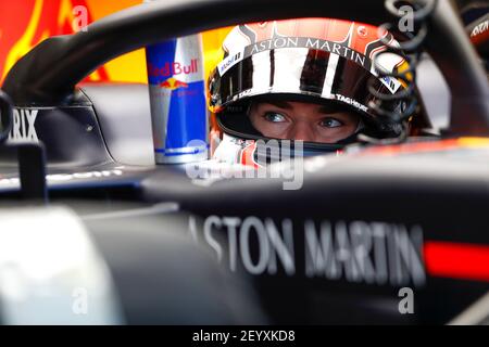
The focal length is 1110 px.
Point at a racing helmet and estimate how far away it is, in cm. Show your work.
Pixel: (304, 73)
Endpoints: (209, 77), (406, 64)
Size in the image = sqrt((406 - 209)**2 + (77 - 64)**2) = 197 px
True size ~ 27.0 cm
Distance = focal length * true size / size in the image = 1110 * 27.0 / 197 = 152.1 cm
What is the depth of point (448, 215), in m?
0.96
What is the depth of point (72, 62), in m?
1.23
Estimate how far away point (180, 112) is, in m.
1.23
